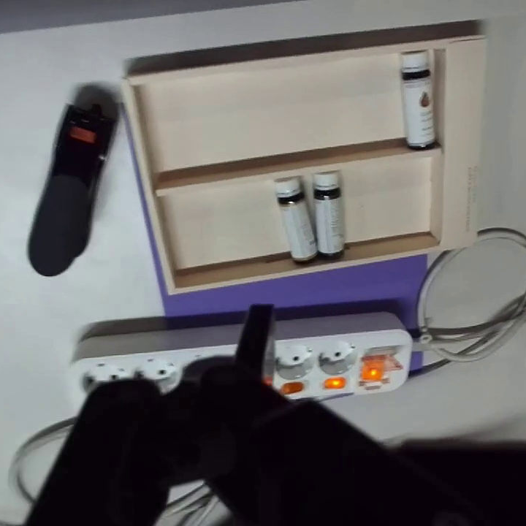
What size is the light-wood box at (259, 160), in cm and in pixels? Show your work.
Actual span ≈ 28.2 cm
Opposite edges: (140, 179), (479, 126)
Span in the image = √((479 − 140)² + (179 − 126)²) = 343 px
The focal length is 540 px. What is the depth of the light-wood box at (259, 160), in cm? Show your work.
Depth = focal length × actual span ÷ span in the image = 540 × 28.2 ÷ 343 = 44.4 cm
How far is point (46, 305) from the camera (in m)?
0.465
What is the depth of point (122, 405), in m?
0.103
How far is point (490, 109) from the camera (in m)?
0.483
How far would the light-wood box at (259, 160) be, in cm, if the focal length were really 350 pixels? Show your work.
Depth = focal length × actual span ÷ span in the image = 350 × 28.2 ÷ 343 = 28.8 cm
